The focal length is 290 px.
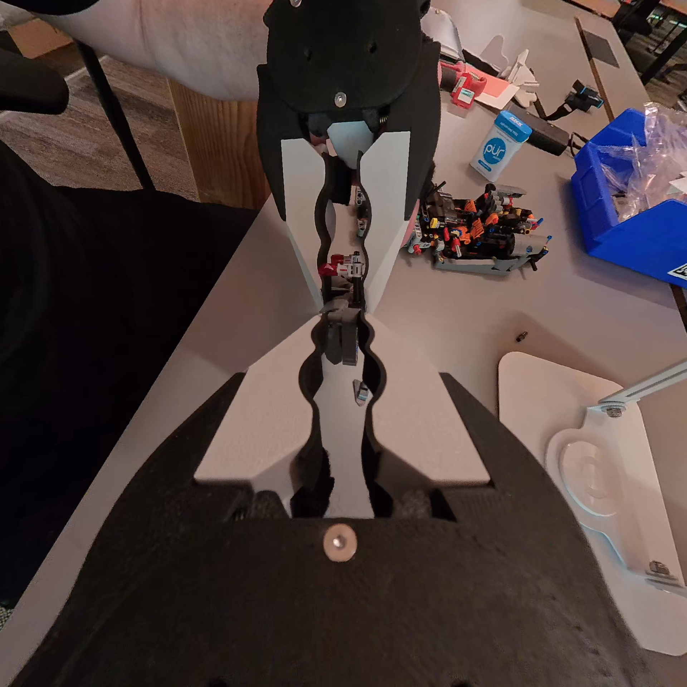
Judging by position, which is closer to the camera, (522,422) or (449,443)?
(449,443)

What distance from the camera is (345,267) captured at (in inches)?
6.79

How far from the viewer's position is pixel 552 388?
304 millimetres

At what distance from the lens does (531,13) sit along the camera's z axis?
0.935 meters

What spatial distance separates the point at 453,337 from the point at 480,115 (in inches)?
19.93

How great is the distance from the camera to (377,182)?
152 millimetres

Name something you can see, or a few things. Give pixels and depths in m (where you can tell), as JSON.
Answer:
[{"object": "sub-assembly", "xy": [342, 266]}, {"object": "bracket", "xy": [539, 394], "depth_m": 0.297}, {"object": "larger lego model", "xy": [479, 230], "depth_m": 0.342}, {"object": "white mint container", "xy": [500, 146], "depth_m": 0.415}, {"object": "blue bin", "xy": [632, 230], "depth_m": 0.368}, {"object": "dark grey connector", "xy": [344, 342], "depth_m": 0.155}]

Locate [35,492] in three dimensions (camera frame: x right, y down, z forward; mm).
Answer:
(-257, 124, 240)

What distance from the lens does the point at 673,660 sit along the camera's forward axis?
0.221 metres

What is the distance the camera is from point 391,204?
0.506ft

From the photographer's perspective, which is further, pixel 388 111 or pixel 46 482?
pixel 46 482

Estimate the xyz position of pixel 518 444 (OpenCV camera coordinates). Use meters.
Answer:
(0.043, 0.025, 0.071)

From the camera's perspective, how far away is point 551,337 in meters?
0.339

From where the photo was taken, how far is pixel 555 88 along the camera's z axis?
2.268 feet

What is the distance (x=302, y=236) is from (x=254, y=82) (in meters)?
0.190

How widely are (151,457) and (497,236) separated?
1.307ft

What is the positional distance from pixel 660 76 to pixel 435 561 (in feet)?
19.735

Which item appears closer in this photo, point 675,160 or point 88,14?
point 88,14
